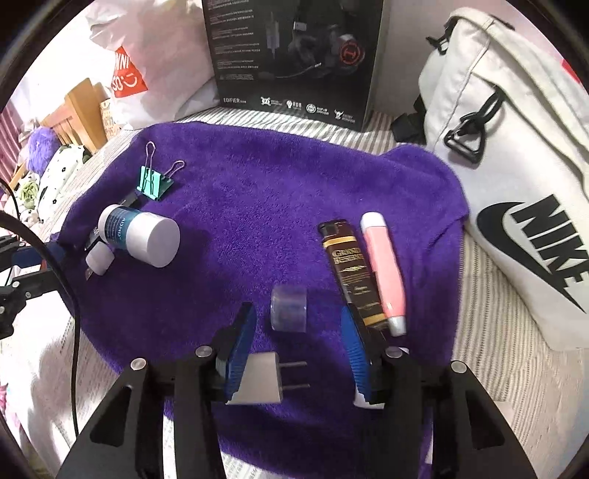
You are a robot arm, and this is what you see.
| camera range to point column 197, row 308 (inches) | 5.4 |
| point-to-point distance point column 219, row 335–point column 404, row 320 (inches) | 4.1 |
| sensor-to-point column 393, row 124 distance (inches) | 9.6 |
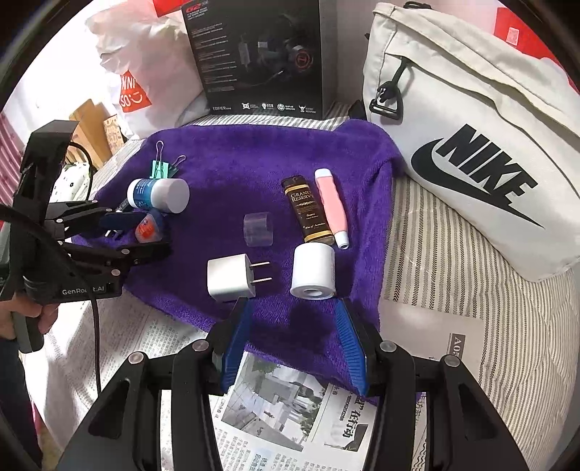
| camera range to point column 183, row 232 (inches) | 7.8 |
| point-to-point distance point column 235, row 422–point column 289, row 65 (inches) | 15.3 |
| sensor-to-point column 289, row 65 distance (inches) | 9.0 |
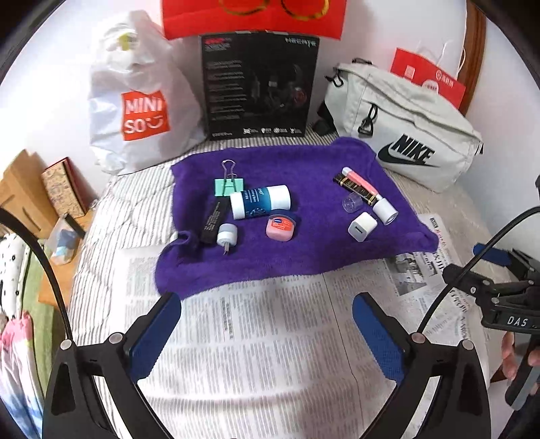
| camera range to point column 408, row 193 (inches) | 13.5 |
| point-to-point distance point column 161, row 102–point column 411, row 175 (inches) | 19.2 |
| sensor-to-point column 411, row 175 distance (inches) | 13.9 |
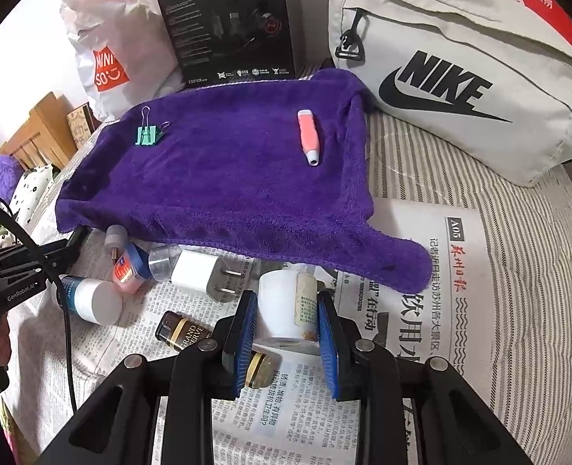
| camera range to point column 286, row 167 (inches) | 8.6 |
| point-to-point distance point column 296, row 396–point column 315, row 226 (inches) | 4.0 |
| sensor-to-point column 249, row 77 distance (inches) | 14.0 |
